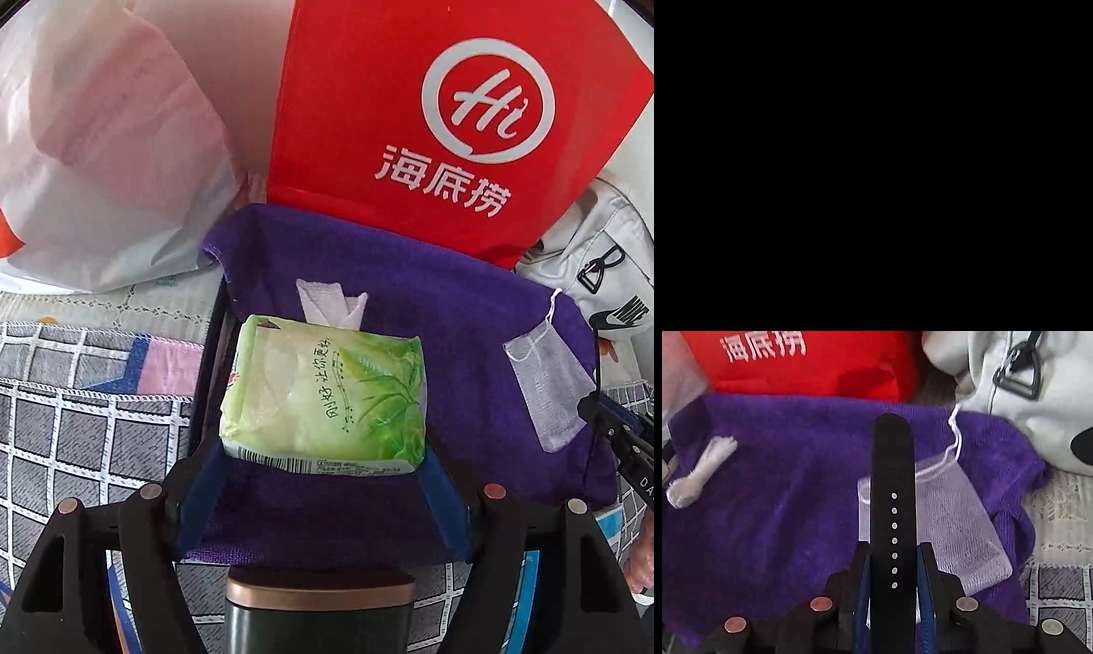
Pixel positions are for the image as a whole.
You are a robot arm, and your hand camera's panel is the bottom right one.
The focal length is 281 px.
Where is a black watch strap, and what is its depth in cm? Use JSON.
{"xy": [892, 488], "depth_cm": 11.1}
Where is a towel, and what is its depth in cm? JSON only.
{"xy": [779, 497], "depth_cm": 20.9}
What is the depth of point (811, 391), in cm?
22.7
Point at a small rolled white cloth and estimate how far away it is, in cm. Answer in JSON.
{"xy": [702, 472], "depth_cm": 21.8}
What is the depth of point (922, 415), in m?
0.201
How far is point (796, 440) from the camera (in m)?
0.237
